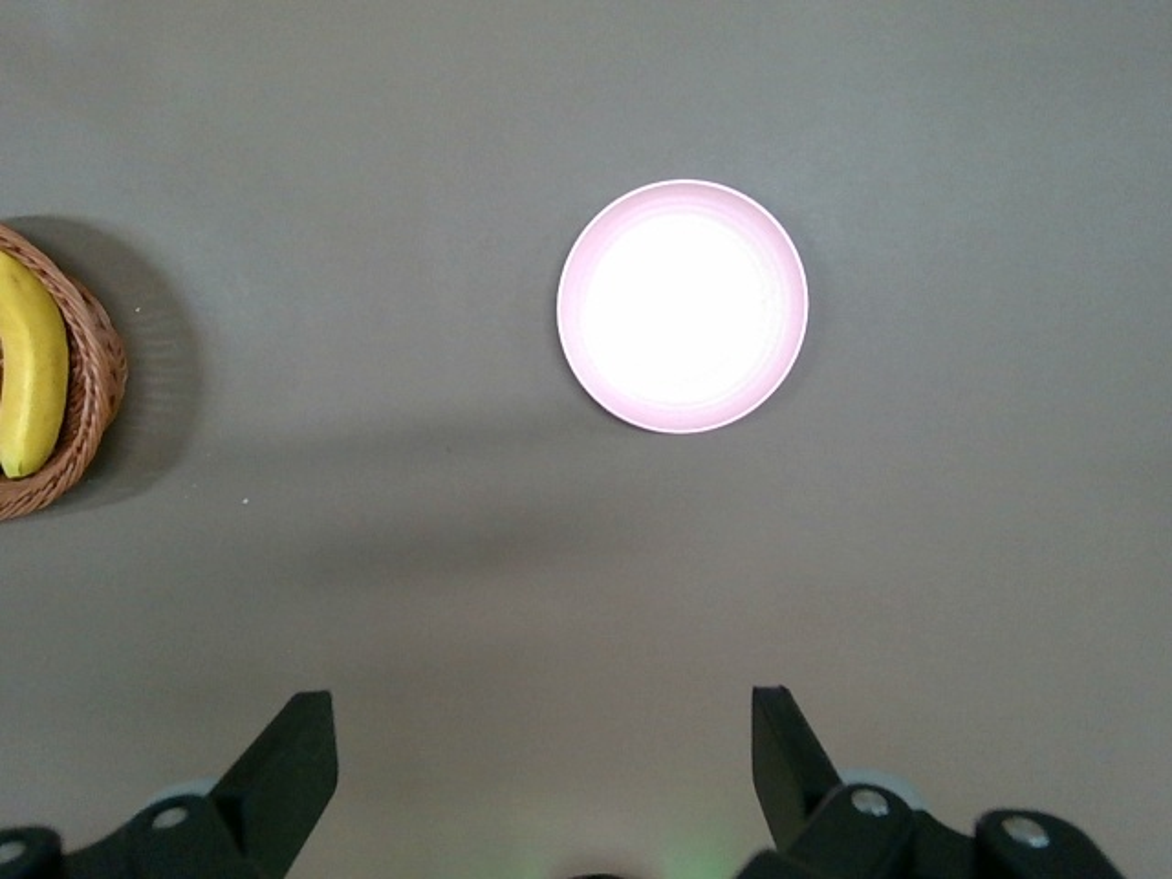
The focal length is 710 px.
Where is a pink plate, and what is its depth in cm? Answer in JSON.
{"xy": [682, 306], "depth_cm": 57.0}
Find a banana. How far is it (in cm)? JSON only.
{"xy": [32, 389], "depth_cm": 55.8}
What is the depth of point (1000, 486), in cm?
59.4
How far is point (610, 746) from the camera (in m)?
0.650
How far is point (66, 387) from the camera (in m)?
0.582
